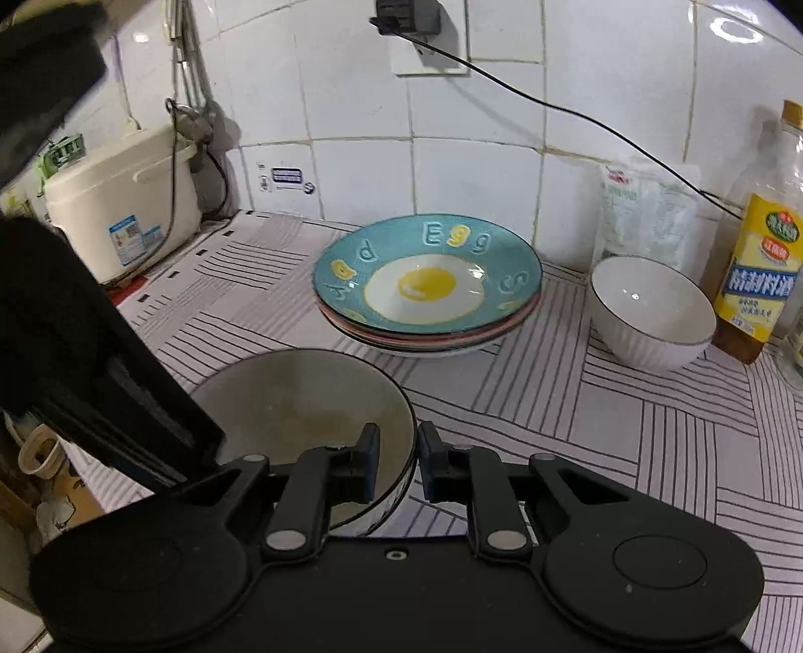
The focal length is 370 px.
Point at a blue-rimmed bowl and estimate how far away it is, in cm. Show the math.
Pixel: (425, 275)
Edges: (313, 281), (541, 267)
Apparent span = sqrt((541 - 313)^2 + (281 - 267)^2) = 228 px
True span ≈ 19.6 cm
Distance from the camera = focal length * true span / apparent span = 370 * 19.6 / 228 = 31.8 cm
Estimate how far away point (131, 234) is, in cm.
42.7
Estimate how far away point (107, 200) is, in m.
0.372
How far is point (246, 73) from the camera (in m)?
0.399
